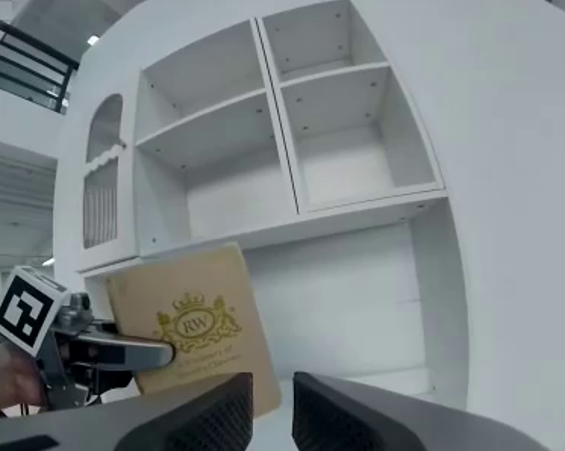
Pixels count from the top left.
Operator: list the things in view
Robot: book, white shelves, small arched cabinet door, grippers, black and white square marker, dark railing
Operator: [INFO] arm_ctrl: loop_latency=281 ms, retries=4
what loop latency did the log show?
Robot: The loop latency was 281 ms.
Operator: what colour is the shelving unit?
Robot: The shelving unit is white.
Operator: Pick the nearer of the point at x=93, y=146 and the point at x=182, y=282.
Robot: The point at x=182, y=282
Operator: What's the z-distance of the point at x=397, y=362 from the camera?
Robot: ~56.3 centimetres
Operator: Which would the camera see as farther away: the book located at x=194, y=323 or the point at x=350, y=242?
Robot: The point at x=350, y=242
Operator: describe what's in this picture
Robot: A gripper holds a tan book with a gold crest in front of an empty white shelving unit, with another gripper's dark fingers at the bottom edge.
